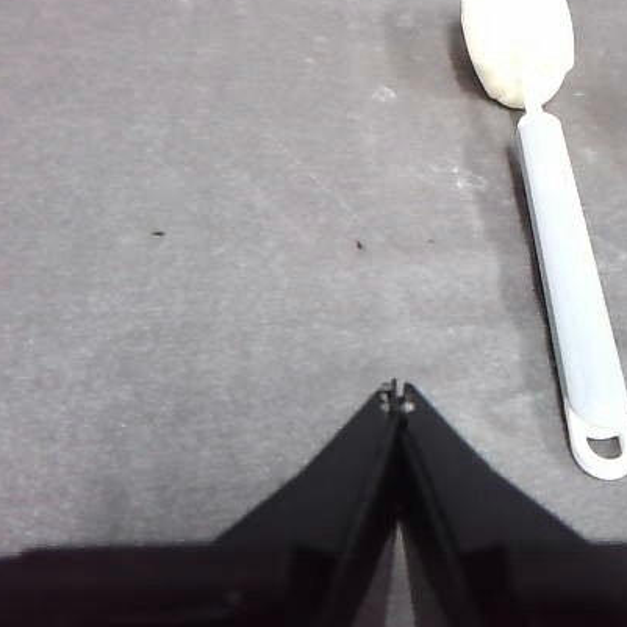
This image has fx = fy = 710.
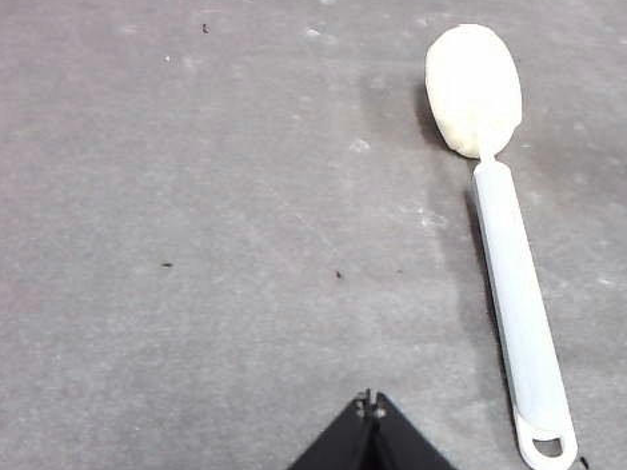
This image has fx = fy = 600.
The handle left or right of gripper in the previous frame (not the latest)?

right

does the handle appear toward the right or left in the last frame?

right

